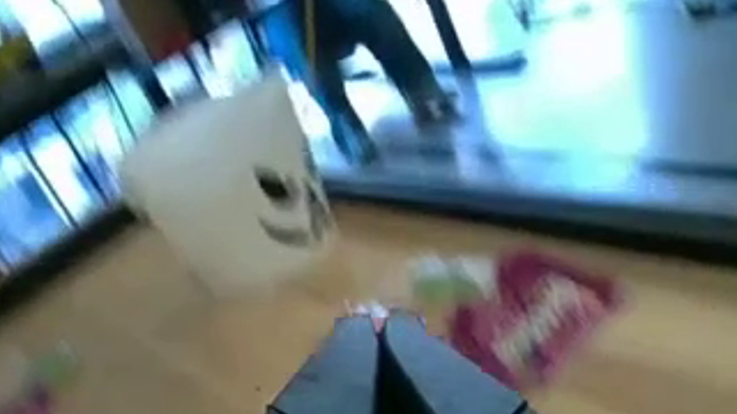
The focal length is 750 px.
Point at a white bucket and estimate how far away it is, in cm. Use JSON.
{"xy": [222, 185], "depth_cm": 49.3}
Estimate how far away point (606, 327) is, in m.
0.346
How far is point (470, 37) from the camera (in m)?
3.863
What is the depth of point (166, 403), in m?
0.460
